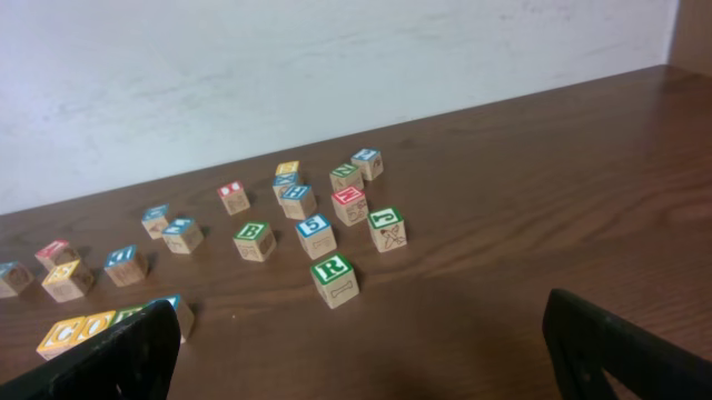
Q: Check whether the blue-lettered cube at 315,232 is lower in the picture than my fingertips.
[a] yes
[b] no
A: [b]
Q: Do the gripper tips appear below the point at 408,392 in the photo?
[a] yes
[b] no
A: [b]
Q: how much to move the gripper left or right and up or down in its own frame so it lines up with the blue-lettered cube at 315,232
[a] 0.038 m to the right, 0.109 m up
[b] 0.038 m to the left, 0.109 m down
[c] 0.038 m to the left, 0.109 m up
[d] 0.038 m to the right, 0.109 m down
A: [b]
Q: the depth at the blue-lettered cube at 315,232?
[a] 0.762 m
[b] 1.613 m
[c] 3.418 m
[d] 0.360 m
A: [d]
